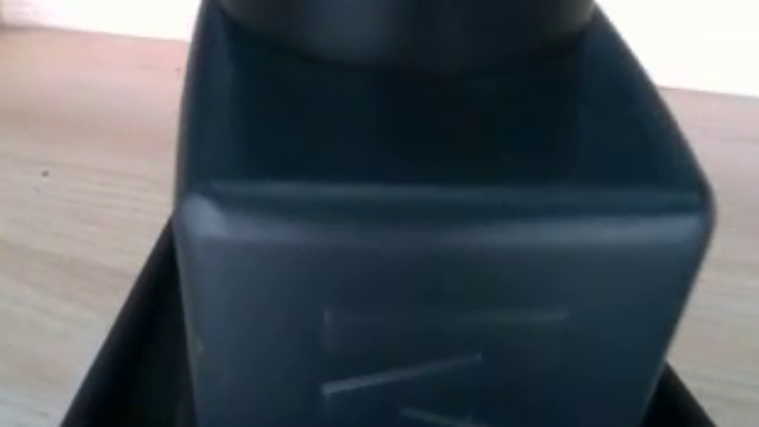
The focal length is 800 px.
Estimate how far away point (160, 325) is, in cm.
9.2
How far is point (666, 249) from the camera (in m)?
0.054
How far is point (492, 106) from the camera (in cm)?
6.1
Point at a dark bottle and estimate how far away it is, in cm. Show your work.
Position in the image: (443, 217)
Edges: (178, 190), (708, 190)
Span in the image = 708 - 178 = 530 px
Physical span: about 3.7 cm
Depth = focal length * physical span / span in the image = 800 * 3.7 / 530 = 5.6 cm
